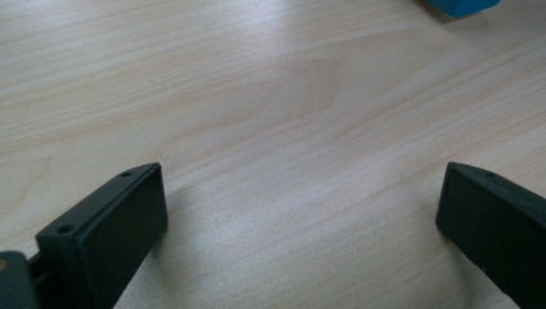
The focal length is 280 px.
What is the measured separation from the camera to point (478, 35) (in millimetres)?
139

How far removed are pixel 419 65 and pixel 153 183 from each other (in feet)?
0.411

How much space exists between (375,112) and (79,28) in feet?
0.498

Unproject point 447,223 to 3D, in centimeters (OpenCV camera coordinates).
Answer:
(5.2, 2.1, 8.3)

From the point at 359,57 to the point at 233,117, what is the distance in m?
0.067

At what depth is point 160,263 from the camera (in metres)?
0.092

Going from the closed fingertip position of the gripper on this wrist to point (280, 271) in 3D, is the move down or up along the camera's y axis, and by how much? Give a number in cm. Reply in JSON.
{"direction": "down", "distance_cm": 3.0}

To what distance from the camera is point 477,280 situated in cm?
8.9

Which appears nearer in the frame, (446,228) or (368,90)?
(446,228)

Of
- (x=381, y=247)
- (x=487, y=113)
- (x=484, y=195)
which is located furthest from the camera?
(x=487, y=113)

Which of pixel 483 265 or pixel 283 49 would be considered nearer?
pixel 483 265

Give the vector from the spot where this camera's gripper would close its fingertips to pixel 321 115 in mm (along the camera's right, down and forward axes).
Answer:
(11, -24, 4)

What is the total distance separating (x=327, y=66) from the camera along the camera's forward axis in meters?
0.130

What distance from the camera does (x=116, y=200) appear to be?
66mm

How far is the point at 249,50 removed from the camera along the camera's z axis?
0.135 metres

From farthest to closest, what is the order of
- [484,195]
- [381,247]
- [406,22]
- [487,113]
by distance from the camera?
[406,22], [487,113], [381,247], [484,195]

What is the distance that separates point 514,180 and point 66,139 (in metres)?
0.176

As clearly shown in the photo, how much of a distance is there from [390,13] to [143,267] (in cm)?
16.3

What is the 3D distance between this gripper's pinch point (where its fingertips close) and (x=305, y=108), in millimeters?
28

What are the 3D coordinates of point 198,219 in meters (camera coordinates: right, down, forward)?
(-0.026, 0.023, 0.098)

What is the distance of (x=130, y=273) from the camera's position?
0.070 metres

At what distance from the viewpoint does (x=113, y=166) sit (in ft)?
0.351

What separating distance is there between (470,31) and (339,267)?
136mm

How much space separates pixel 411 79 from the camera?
0.127 m

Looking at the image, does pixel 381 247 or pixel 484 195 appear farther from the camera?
pixel 381 247

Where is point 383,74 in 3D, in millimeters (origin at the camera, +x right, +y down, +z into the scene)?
(50, -37, 128)

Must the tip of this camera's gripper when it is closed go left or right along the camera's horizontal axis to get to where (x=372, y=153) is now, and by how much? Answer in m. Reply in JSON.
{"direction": "right", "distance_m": 0.029}
